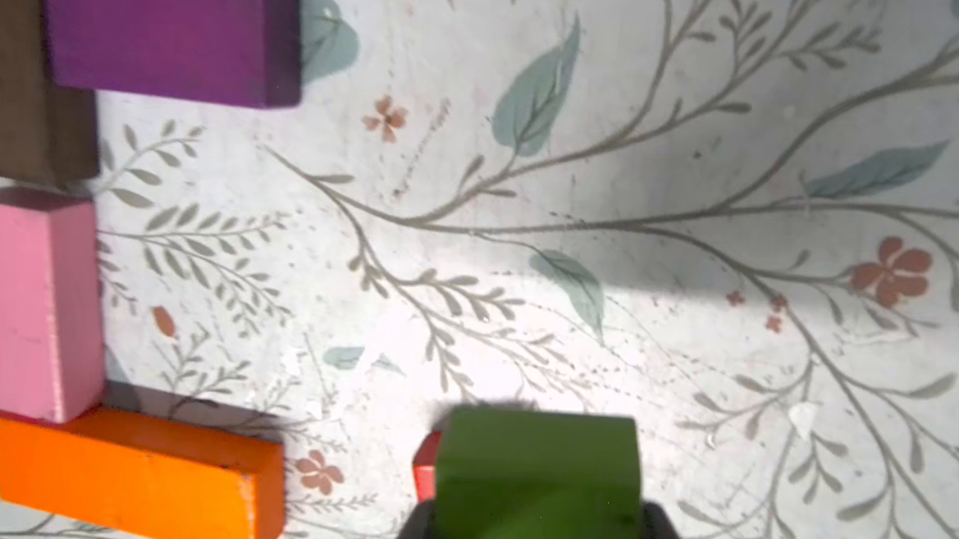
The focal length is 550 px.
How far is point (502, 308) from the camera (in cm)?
14.5
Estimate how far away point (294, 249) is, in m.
0.153
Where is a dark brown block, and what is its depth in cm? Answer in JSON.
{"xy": [24, 123], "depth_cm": 14.2}
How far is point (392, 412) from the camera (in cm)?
15.8
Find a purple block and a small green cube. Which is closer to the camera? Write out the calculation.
Purple block: at (171, 31), depth: about 13.0 cm
Small green cube: at (538, 476), depth: about 7.9 cm
Depths: 7.9 < 13.0
Closer to the camera: small green cube
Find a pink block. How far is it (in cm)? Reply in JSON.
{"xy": [29, 233], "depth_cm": 15.0}
